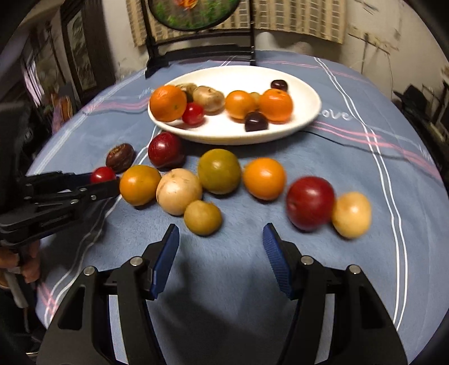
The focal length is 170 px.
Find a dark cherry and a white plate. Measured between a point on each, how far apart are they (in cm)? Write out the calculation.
Dark cherry: at (256, 121), depth ≈ 17.3 cm
White plate: at (223, 134), depth ≈ 15.3 cm
Offset across the image ≈ 4.1 cm
Depth offset = 17.3 − 15.3 = 2.0 cm
Straight-line distance = √(offset across the image² + depth offset²) = √(4.1² + 2.0²) = 4.6 cm
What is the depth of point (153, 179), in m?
0.146
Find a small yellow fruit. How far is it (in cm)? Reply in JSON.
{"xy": [351, 214], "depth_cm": 10.2}
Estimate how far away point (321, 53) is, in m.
0.719
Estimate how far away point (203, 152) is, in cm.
19.5
